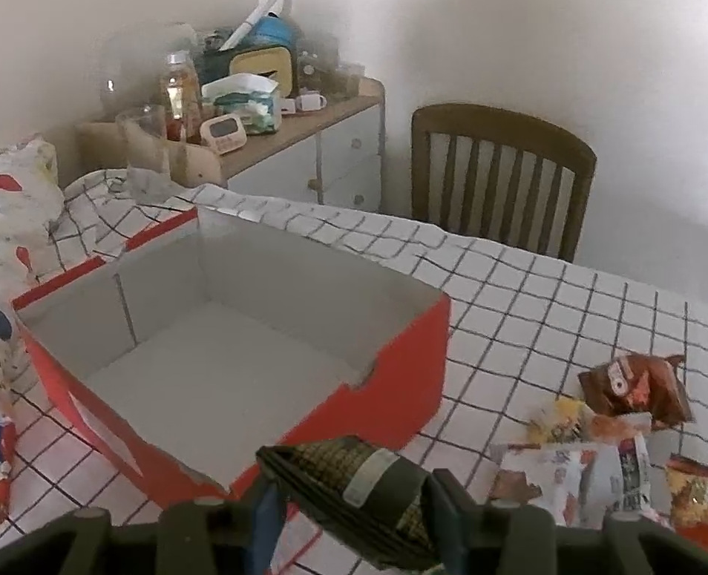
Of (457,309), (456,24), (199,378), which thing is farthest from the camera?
(456,24)

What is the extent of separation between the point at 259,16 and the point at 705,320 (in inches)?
42.98

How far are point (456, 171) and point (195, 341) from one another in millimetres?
904

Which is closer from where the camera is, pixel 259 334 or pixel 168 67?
pixel 259 334

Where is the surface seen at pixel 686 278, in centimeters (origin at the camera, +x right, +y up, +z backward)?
(76.8, 4.0, -111.5)

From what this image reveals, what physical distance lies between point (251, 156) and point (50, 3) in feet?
1.567

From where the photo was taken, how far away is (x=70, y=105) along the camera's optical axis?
2.887 feet

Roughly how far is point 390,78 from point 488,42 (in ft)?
0.828

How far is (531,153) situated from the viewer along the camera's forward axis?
1.107 metres

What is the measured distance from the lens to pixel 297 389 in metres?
0.440

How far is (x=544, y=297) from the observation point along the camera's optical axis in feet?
1.815

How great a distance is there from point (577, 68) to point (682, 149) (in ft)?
0.917

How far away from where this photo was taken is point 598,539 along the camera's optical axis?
0.079m

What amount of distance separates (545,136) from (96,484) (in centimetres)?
102.1

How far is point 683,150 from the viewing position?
995 mm

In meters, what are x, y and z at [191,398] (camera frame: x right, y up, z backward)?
(-0.133, -0.089, -0.432)

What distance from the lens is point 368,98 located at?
48.50 inches

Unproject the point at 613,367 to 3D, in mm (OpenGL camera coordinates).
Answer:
(196, -57, -382)

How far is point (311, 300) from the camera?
46.0 cm

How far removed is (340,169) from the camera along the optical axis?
45.08 inches

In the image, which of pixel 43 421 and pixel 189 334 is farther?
pixel 189 334

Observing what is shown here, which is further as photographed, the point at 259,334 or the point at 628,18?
the point at 628,18

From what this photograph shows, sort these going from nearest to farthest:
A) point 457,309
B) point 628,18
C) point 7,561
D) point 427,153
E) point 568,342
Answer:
point 7,561 < point 568,342 < point 457,309 < point 628,18 < point 427,153
